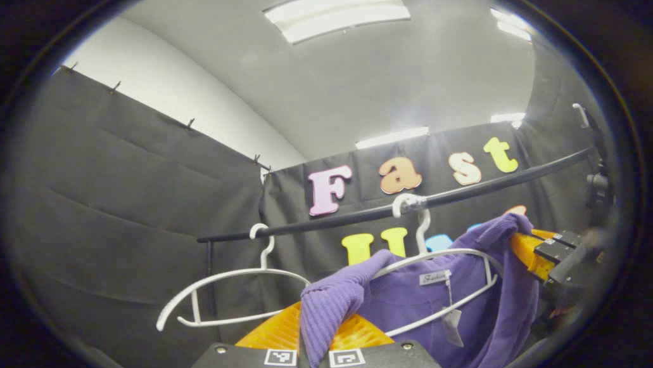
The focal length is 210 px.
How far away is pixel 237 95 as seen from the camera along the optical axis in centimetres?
215.9

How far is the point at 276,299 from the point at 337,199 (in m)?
0.708

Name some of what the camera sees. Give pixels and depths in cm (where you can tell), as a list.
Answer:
- purple knit sweater (422, 309)
- black rail (474, 191): 22.5 cm
- white hanger (456, 252)

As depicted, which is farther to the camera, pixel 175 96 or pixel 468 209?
pixel 175 96

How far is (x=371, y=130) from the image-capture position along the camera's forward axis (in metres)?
2.878

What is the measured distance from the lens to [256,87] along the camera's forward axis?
2139 mm

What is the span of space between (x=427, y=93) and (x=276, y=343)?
9.250ft

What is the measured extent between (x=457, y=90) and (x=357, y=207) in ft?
7.614

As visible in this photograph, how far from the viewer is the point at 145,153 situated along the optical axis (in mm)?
698

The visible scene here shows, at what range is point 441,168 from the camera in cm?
97.2

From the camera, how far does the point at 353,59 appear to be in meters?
1.837

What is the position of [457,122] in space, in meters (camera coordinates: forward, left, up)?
(2.414, -1.951, 1.036)

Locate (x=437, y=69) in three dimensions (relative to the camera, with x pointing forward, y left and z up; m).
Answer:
(1.748, -1.344, 1.529)

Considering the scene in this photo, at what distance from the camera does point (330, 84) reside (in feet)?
7.162

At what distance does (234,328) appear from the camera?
0.665m

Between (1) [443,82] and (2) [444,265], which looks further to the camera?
(1) [443,82]

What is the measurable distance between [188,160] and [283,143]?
1806 mm

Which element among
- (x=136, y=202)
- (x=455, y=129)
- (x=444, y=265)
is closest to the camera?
(x=444, y=265)
